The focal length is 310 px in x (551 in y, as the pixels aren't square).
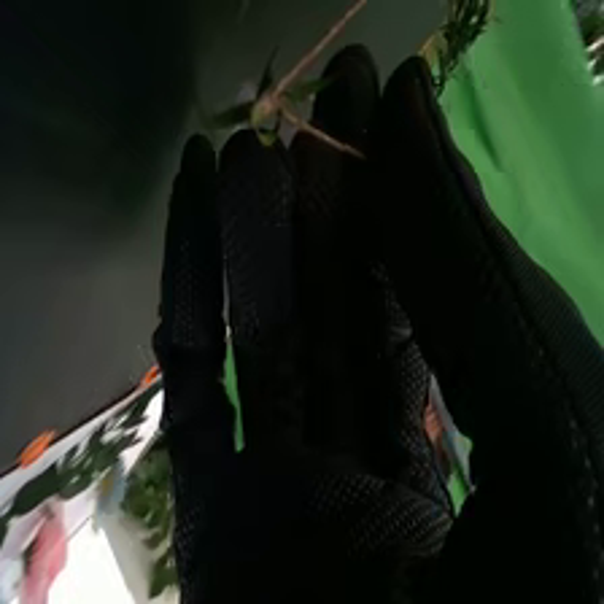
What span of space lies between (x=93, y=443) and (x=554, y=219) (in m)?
1.60

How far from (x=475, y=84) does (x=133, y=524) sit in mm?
2924

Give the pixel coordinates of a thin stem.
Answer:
[314, 57]

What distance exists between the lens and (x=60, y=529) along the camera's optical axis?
23.9cm

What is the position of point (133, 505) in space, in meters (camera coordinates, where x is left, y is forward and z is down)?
(1.441, 2.540, 0.974)

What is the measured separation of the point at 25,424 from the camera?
135 millimetres

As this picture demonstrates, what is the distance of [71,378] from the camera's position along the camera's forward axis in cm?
14.5

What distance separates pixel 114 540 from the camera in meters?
2.41

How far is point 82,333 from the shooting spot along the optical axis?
0.429 feet

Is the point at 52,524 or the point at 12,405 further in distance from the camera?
the point at 52,524

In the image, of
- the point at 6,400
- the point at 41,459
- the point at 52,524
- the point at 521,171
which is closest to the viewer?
the point at 6,400

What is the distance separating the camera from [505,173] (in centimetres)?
128.1

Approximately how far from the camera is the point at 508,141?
1.25 meters

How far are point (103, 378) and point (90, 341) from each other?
41 mm

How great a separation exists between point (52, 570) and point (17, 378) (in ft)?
0.61

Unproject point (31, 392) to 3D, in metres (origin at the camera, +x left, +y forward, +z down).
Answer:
(0.114, 0.125, 0.022)

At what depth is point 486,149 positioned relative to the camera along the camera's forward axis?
1292 millimetres

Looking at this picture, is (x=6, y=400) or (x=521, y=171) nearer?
(x=6, y=400)
